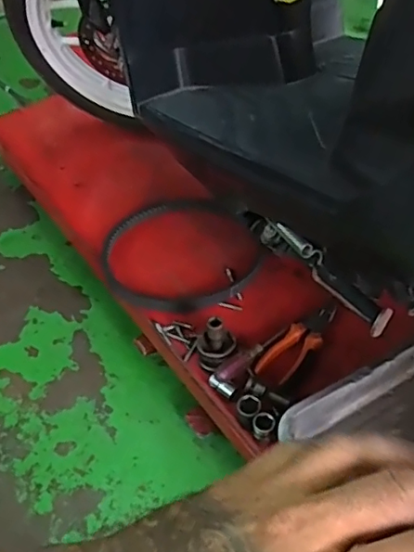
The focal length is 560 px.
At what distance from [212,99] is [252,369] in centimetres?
35.5

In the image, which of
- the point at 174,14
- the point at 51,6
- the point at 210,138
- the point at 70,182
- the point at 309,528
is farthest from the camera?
the point at 70,182

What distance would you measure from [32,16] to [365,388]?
0.856 m

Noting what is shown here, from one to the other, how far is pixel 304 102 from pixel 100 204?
55.7cm

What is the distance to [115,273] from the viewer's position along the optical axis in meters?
0.936

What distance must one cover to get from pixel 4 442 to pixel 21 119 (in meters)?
0.759

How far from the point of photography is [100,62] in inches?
42.28

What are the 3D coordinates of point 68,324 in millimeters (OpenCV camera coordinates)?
(-257, 89, 1038)

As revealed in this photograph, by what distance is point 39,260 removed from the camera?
118.6cm

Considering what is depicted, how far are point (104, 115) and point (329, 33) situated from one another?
19.76 inches

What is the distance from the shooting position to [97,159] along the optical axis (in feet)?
3.736

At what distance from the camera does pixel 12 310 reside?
106.5 centimetres

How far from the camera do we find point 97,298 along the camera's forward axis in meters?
1.093

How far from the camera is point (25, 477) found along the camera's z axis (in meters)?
0.826

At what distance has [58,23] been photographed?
1.062 metres

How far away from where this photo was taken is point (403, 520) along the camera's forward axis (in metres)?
0.204

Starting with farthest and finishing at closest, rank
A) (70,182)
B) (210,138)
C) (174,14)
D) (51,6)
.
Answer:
(70,182) → (51,6) → (174,14) → (210,138)

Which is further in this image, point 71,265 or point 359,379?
point 71,265

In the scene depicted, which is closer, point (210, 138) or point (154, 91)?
point (210, 138)

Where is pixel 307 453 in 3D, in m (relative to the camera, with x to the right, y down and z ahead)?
(0.042, 0.074, 0.233)

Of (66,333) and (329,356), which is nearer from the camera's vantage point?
(329,356)

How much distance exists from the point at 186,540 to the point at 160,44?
674 millimetres

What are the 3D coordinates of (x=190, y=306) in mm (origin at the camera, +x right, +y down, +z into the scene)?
(-24, 46, 845)
